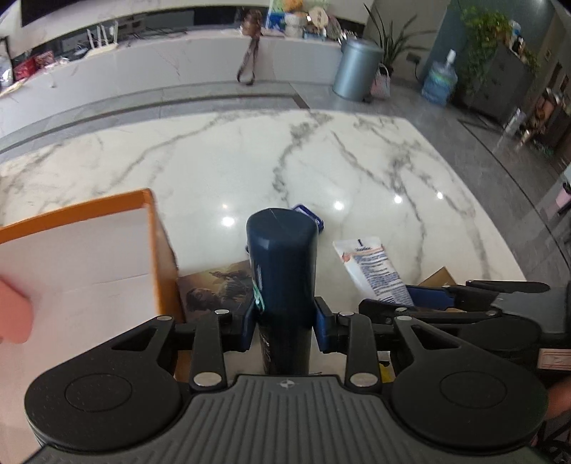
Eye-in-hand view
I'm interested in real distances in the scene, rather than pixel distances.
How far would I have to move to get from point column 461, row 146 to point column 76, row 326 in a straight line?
Estimated: 82.9in.

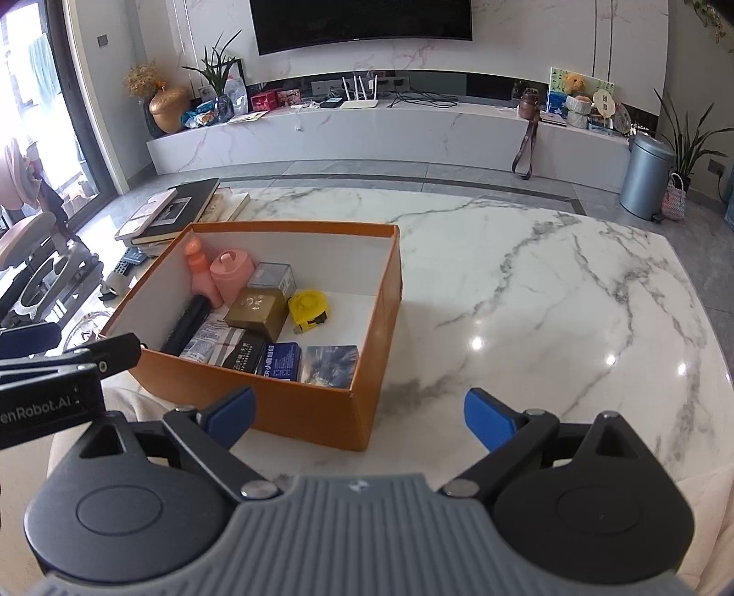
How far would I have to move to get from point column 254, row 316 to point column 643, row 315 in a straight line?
Estimated: 21.2in.

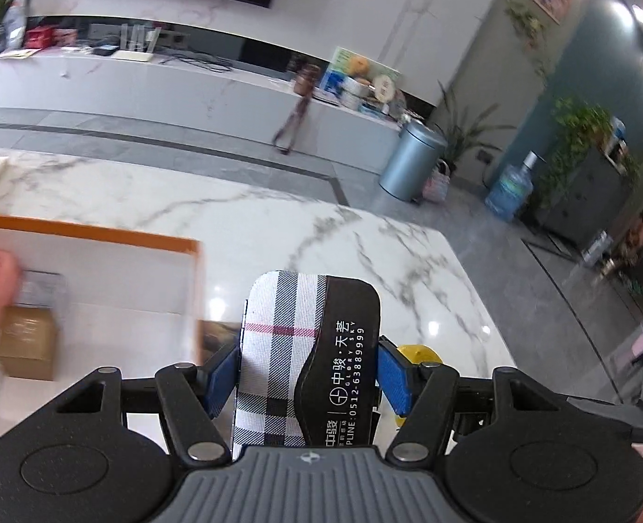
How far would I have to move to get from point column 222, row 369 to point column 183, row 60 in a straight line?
Estimated: 70.1in.

